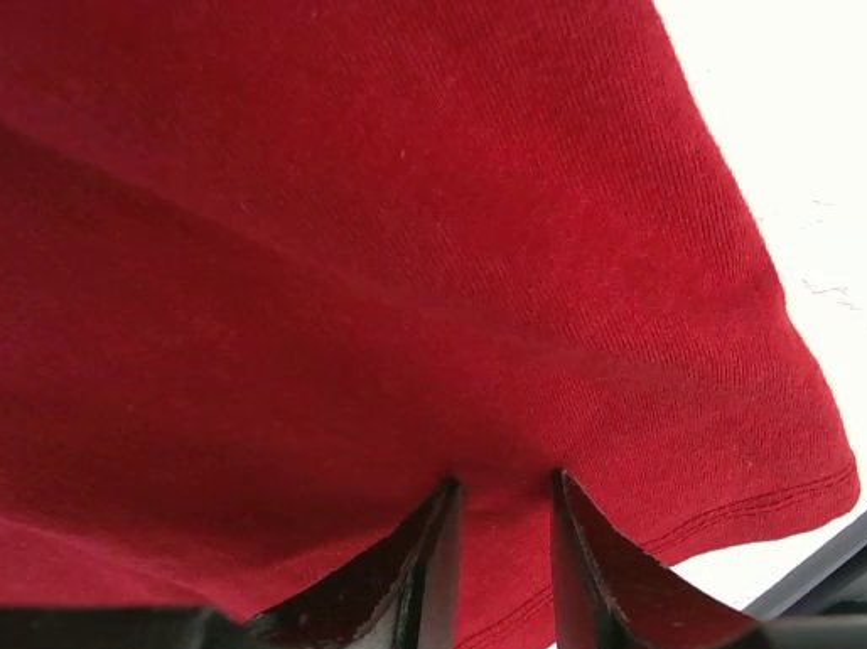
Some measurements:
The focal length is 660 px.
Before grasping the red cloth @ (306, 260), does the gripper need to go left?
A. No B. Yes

B. Yes

